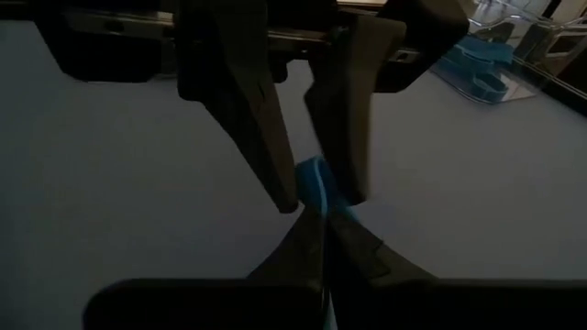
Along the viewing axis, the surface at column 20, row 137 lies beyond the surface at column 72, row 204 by 35 mm.
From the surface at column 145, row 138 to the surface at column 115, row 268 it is 117 mm.
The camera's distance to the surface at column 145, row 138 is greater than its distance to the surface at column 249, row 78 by 144 mm.
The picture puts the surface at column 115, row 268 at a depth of 171 mm.
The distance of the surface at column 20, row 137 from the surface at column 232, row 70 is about 230 mm.
